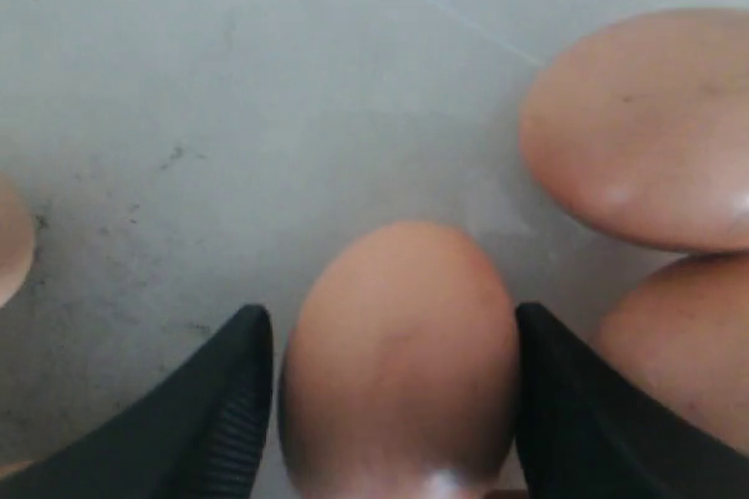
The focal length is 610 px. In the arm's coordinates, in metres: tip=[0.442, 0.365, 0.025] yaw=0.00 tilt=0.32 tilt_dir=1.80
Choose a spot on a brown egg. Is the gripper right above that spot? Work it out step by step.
Brown egg: pixel (398, 373)
Spot straight below the gripper: (393, 348)
Offset right in the image ≈ 0.002 m
Offset up in the image ≈ 0.004 m
Image right, in the arm's axes = (cos(yaw), sin(yaw)) = (cos(0.00), sin(0.00)) = (1.000, 0.000)
Image up, in the arm's axes = (-sin(yaw), cos(yaw)) = (0.000, 1.000)
Move = offset right × image right + offset up × image up = 0.002 × (1.000, 0.000) + 0.004 × (0.000, 1.000) = (0.002, 0.004) m
Target = tip + move = (0.442, 0.365) + (0.002, 0.004) = (0.444, 0.369) m
Length of the move = √(0.002² + 0.004²) = 0.004 m
Lined up (within 0.02 m)? 0.004 < 0.02, so yes
